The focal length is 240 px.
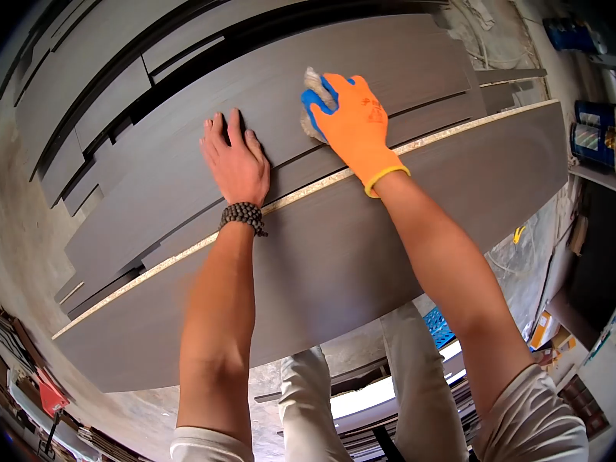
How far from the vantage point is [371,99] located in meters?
0.278

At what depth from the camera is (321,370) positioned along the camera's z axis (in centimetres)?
60.7

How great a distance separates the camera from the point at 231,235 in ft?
1.052

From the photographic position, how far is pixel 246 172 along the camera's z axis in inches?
14.10

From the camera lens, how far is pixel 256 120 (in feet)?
1.265

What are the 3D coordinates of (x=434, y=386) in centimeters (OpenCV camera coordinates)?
(27.5, 34.0, 38.1)

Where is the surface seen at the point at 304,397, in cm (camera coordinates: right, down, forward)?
(-1.0, 40.0, 46.7)

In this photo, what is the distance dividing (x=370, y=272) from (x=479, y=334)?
36.9 centimetres

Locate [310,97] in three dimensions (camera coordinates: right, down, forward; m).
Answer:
(0.002, -0.196, 0.309)

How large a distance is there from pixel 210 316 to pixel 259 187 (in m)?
0.223

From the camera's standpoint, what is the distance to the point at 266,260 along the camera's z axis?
50.1 centimetres

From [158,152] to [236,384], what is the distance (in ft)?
1.392

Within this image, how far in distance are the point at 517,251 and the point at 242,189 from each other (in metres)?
1.488

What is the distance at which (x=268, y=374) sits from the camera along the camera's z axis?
39.74 inches

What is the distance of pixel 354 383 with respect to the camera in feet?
3.552

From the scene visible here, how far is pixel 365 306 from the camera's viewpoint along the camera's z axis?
60.0cm

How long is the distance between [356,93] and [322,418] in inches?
25.03

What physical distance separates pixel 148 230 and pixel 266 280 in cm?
28.7
